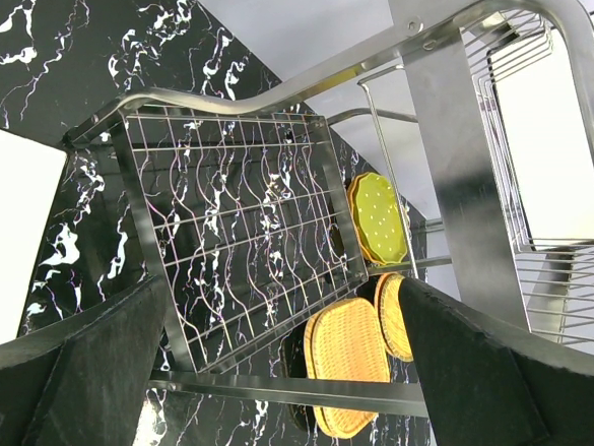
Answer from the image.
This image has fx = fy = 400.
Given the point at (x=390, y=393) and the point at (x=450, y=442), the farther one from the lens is the point at (x=390, y=393).
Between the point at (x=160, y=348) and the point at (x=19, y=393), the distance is 403 mm.
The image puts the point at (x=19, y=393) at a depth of 64 mm.
